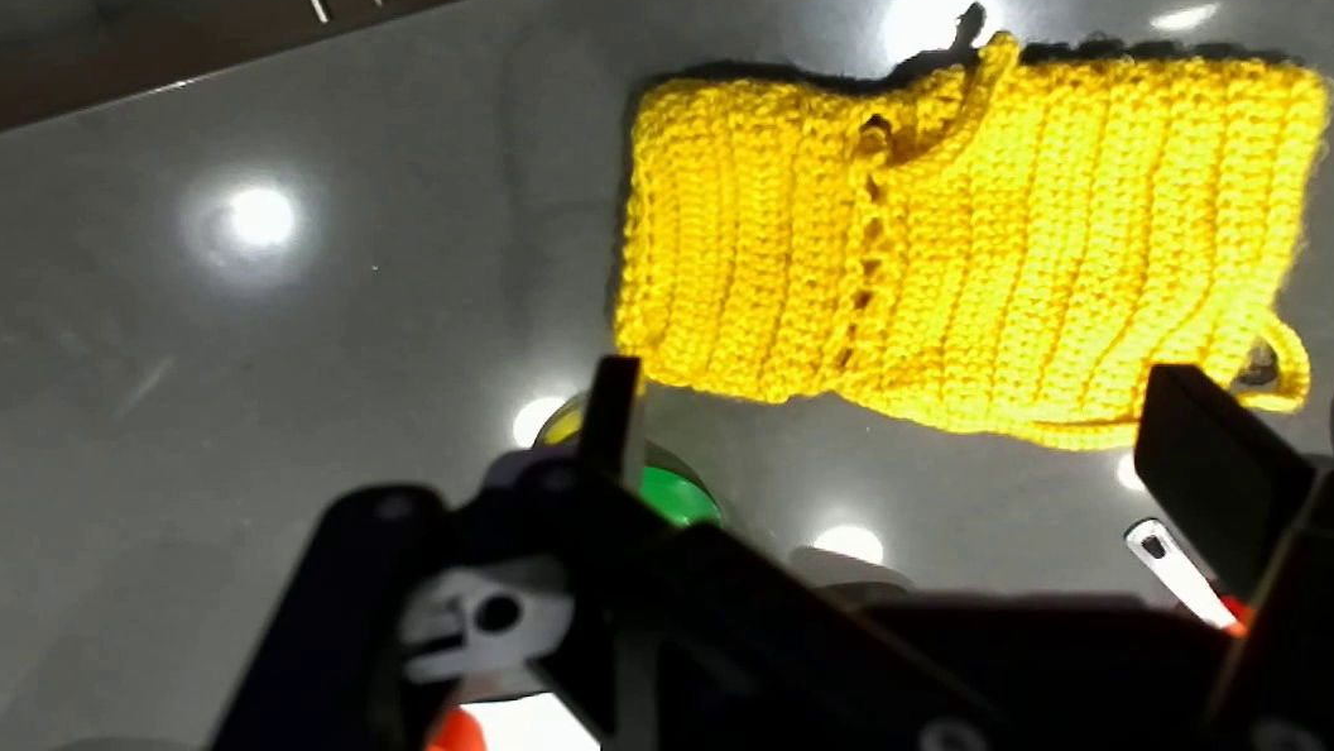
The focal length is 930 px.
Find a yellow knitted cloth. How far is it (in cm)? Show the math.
Pixel: (985, 237)
Edges: (630, 202), (1289, 266)
Size in the image = √((1289 - 630)² + (266 - 202)²) = 662 px
Actual size ≈ 27.4 cm
Depth = focal length × actual size / size in the image = 930 × 27.4 / 662 = 38.5 cm
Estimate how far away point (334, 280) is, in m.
0.41
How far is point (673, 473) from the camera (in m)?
0.46
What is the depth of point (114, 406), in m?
0.44
